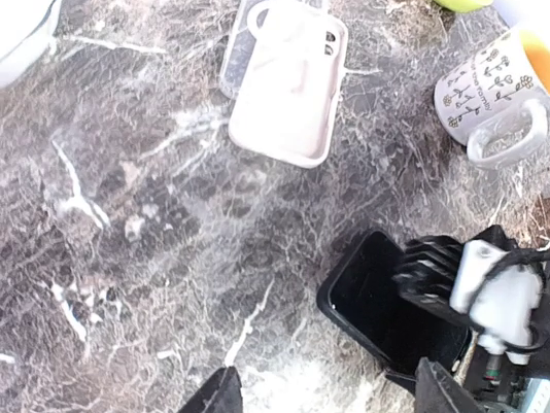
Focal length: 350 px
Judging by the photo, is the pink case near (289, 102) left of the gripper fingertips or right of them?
left
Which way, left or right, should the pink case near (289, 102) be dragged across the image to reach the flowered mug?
right
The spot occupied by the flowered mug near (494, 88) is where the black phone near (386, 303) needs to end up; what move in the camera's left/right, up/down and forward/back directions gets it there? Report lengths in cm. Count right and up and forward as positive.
10.2, 17.3, 2.2
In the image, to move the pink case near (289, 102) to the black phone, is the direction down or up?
down
